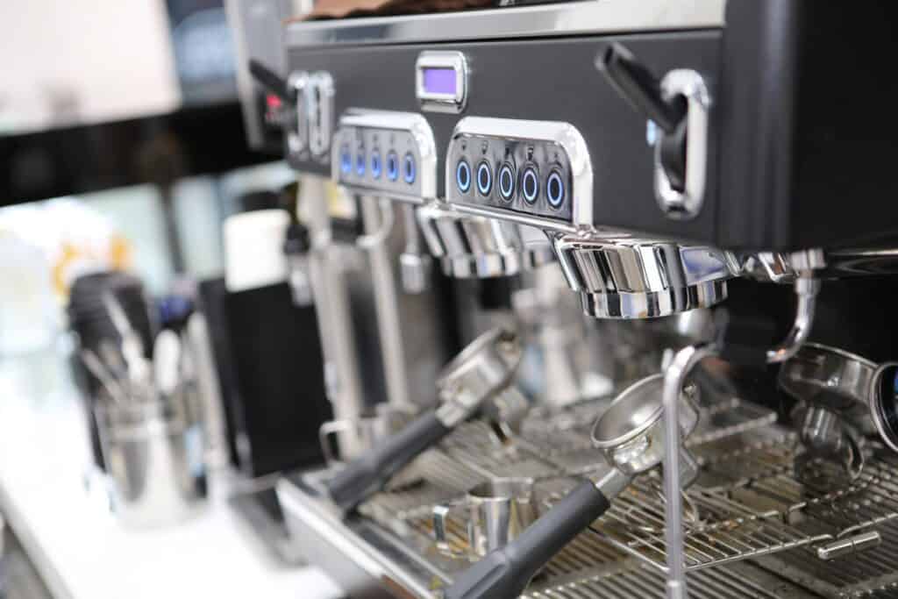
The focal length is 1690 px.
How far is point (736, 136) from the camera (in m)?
1.01
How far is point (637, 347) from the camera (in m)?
1.67
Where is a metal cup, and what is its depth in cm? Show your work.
Location: (153, 459)
Opposite edges: (142, 402), (165, 524)
Size in the image = sqrt((165 - 142)^2 + (524 - 402)^2) = 124 px
Real size: about 13.7 cm
Distance = focal length * real size / size in the image = 1690 * 13.7 / 124 = 186.7 cm
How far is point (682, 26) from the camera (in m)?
1.04
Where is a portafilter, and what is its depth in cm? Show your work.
Location: (431, 426)
Opposite edges: (336, 503), (519, 344)
Size in the image = sqrt((519 - 336)^2 + (503 - 344)^2) = 242 px
Real size: about 22.3 cm
Distance = focal length * real size / size in the image = 1690 * 22.3 / 242 = 155.7 cm
